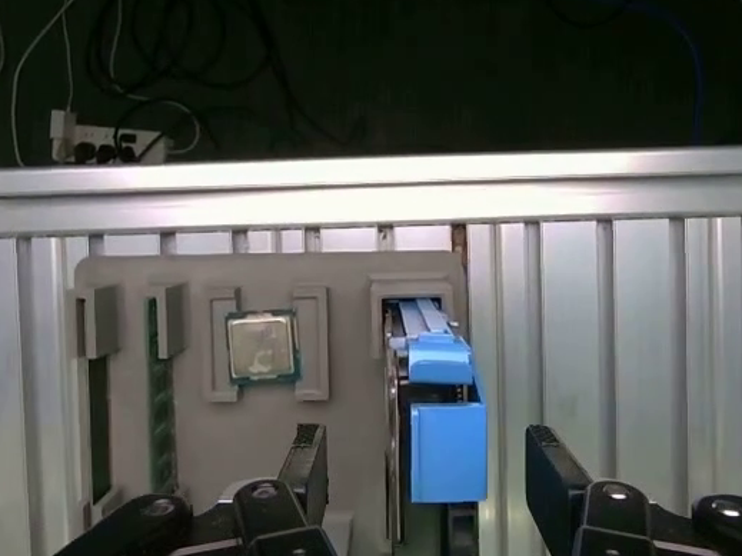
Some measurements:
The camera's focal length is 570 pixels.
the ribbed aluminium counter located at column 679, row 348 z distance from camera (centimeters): 30.9
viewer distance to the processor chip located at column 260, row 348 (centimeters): 28.9
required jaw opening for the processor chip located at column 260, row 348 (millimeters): 35
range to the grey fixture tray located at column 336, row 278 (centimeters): 30.0
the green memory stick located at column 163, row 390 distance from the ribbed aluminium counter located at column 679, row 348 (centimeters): 27.7
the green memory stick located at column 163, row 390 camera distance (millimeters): 288
